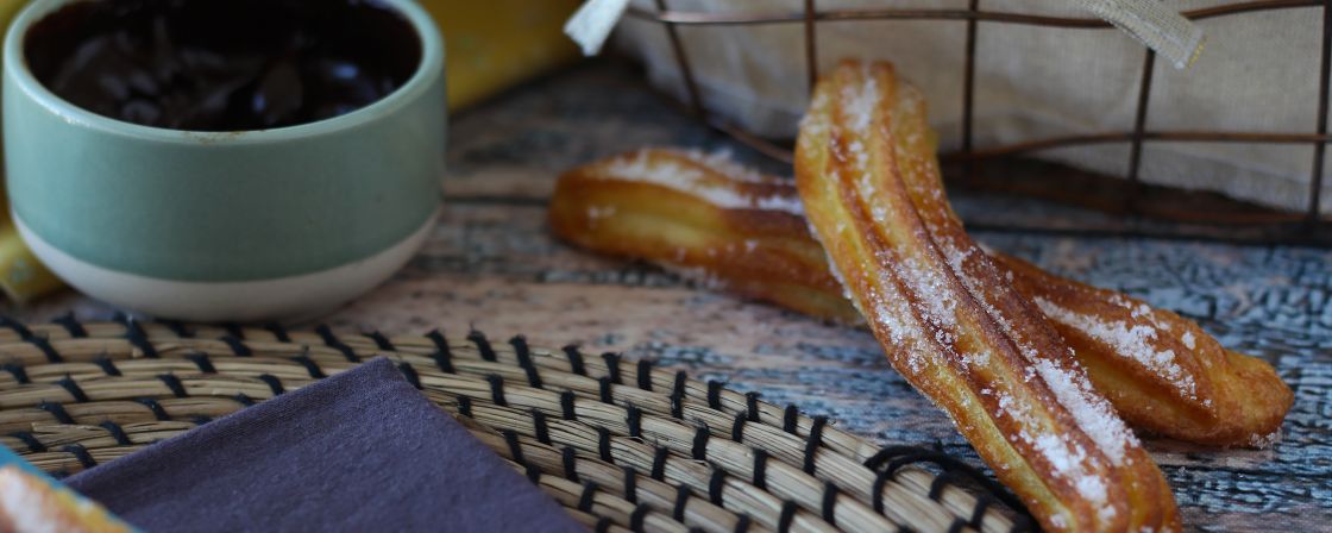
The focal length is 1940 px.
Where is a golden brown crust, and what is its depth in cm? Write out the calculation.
Position in the image: (808, 288)
Edges: (557, 187), (1287, 406)
Span in the image = √((1287 - 557)² + (406 - 187)²) = 762 px
Physical span ≈ 12.5 cm
Depth = focal length · physical span / span in the image = 1940 · 12.5 / 762 = 31.8 cm
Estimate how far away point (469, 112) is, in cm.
39.5
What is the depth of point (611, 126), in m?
0.390
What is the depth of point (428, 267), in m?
0.343
